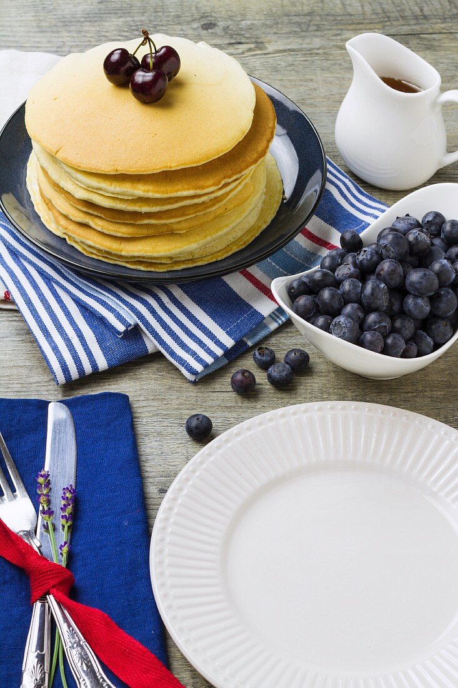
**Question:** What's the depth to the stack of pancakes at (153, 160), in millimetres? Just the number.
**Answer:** 664

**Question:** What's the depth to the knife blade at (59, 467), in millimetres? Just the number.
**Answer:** 623

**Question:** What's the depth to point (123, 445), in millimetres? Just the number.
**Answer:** 639

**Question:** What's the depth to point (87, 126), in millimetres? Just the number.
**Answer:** 677

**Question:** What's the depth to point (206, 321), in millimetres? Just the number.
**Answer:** 713

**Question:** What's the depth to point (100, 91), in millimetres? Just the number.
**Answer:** 691

